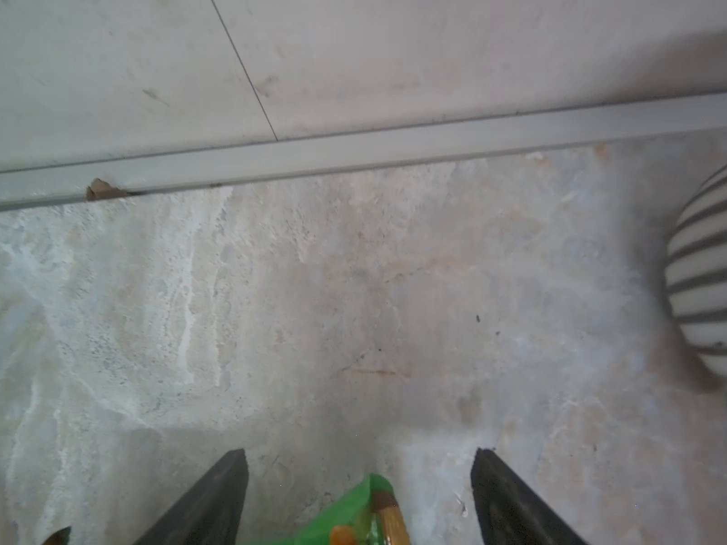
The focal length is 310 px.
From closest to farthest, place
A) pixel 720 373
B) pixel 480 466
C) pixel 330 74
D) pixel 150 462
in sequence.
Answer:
pixel 480 466 → pixel 720 373 → pixel 150 462 → pixel 330 74

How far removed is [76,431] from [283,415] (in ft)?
0.335

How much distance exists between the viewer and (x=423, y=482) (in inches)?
4.93

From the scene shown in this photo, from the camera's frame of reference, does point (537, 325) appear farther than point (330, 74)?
No

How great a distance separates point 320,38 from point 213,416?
0.170 metres

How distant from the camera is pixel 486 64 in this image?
162 mm

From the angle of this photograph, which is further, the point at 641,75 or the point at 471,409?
the point at 641,75

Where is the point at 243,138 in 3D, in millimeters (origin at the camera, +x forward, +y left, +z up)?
(191, 74, 76)

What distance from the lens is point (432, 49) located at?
153mm

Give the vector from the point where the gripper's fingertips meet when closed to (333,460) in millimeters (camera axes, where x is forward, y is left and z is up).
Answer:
(39, 11, -22)

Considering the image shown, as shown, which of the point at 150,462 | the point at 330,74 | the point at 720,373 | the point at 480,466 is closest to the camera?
the point at 480,466

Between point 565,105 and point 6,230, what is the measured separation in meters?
0.324

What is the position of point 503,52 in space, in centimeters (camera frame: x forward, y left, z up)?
(15.7, -6.9, 10.1)

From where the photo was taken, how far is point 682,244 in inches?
4.73

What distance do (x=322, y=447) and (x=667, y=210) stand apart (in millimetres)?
189

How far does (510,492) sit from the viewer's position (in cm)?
7.1

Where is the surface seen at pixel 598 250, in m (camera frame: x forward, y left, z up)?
(0.144, -0.109, 0.009)

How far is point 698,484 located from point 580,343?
0.064 m

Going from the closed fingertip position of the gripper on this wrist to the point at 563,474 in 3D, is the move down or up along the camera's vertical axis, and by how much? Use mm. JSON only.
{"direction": "down", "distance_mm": 22}

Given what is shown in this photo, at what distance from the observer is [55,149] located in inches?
7.57

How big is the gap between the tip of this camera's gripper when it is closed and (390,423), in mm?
44

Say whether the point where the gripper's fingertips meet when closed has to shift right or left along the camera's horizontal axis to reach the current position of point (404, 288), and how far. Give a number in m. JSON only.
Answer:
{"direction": "right", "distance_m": 0.021}

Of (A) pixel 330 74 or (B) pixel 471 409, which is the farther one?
(A) pixel 330 74

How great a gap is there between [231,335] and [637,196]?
0.205m

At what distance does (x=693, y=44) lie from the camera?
0.520ft

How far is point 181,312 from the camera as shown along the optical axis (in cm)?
15.1

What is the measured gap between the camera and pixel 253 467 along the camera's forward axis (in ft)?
0.431
